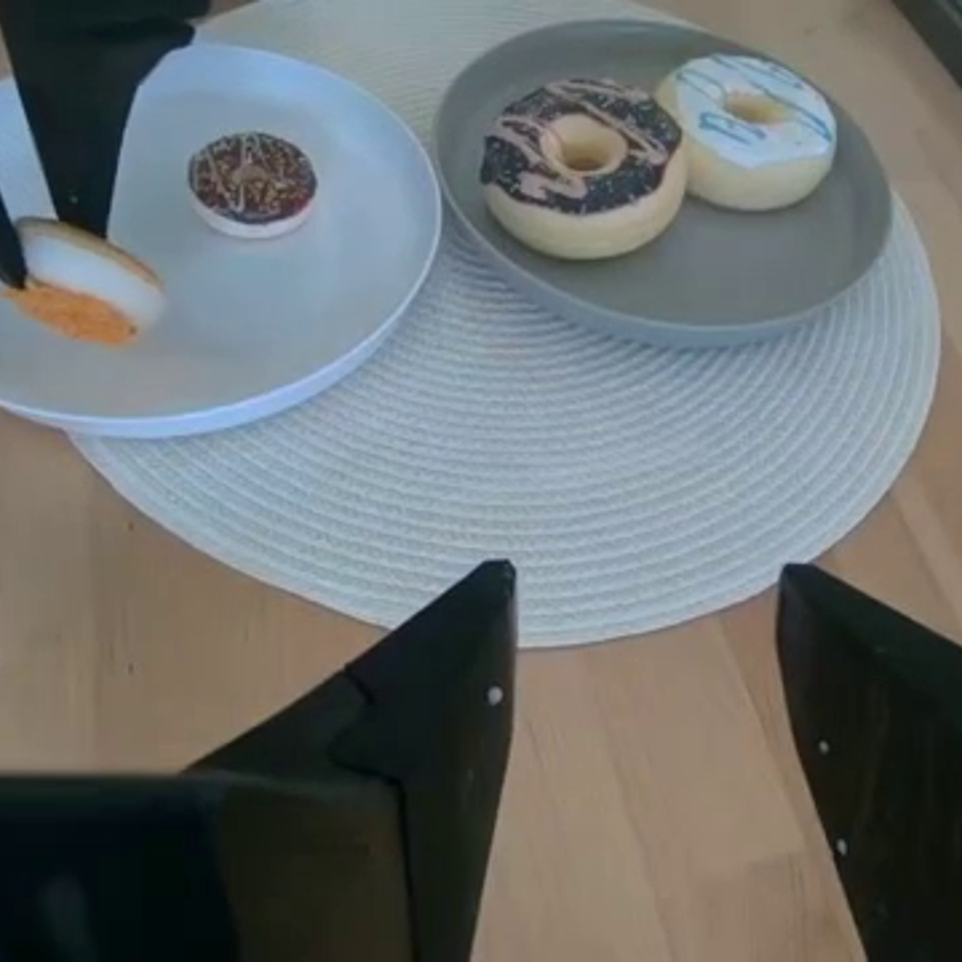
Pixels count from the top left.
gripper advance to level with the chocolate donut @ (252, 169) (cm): 25.2
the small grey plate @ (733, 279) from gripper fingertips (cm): 26.7
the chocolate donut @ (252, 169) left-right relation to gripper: left
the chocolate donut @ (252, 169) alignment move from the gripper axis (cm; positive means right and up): (-13.0, 4.9)
